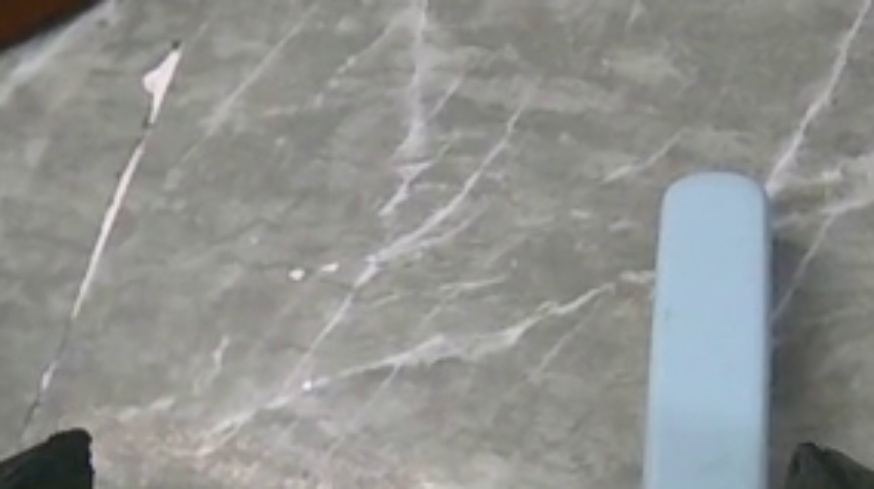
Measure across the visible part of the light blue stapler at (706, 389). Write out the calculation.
Real size ≈ 2.8 cm
Edge pixels: (647, 389), (770, 389)
Apparent size = 770 - 647 = 123 px
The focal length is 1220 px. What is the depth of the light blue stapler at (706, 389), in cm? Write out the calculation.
Distance = focal length * real size / apparent size = 1220 * 2.8 / 123 = 27.8 cm
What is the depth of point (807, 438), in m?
0.320
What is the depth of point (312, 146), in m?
0.382
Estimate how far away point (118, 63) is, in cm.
40.9
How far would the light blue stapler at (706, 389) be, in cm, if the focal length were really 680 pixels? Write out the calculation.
Distance = focal length * real size / apparent size = 680 * 2.8 / 123 = 15.5 cm
